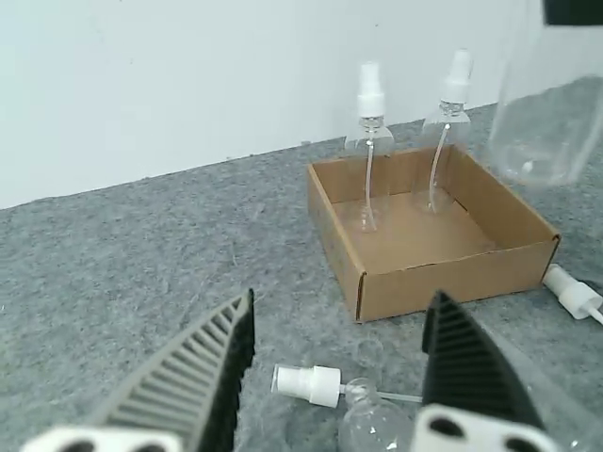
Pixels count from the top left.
Question: What's the z-distance of the white wall at (188, 76) from the camera?
Answer: about 45.5 centimetres

Question: In terms of depth, which comes first from the camera: pixel (464, 85) or pixel (345, 95)?
Answer: pixel (464, 85)

Question: Give me the depth of pixel (135, 416).
Answer: about 7.8 centimetres

Question: Which of the two, pixel (160, 157) or pixel (268, 246), is further from the camera?
Answer: pixel (160, 157)

Question: What's the range from the camera to pixel (373, 156)?
Answer: about 35.9 centimetres

Question: Camera-to-pixel (477, 195) range?
Answer: about 40.4 centimetres

